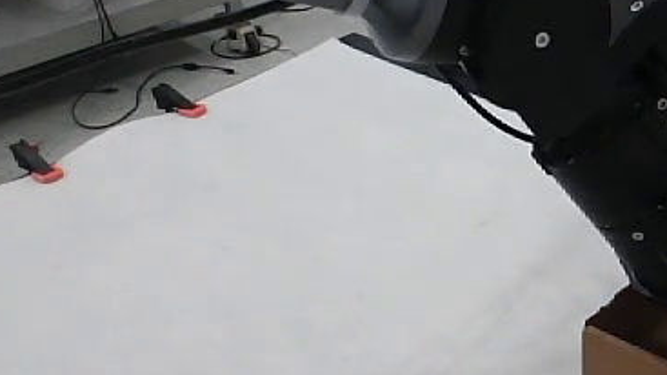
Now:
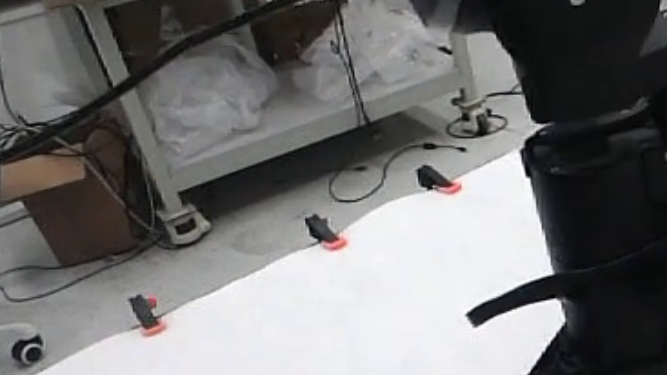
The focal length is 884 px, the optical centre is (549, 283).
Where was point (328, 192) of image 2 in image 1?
[70, 117]
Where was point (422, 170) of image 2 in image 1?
[159, 89]
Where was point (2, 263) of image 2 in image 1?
out of view
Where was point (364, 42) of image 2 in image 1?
out of view
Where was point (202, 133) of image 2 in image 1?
out of view
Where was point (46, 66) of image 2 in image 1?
out of view
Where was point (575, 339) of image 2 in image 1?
moved
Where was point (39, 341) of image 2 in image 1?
out of view
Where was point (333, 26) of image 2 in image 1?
out of view
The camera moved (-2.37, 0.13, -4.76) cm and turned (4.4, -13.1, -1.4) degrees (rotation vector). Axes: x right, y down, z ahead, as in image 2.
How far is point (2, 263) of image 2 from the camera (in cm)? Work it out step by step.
Same point in image 1: out of view, so can't triangulate
Depth by eye ≈ 263.2 cm
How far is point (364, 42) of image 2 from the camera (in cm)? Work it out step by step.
Same point in image 1: out of view, so can't triangulate
Depth by eye ≈ 294.6 cm
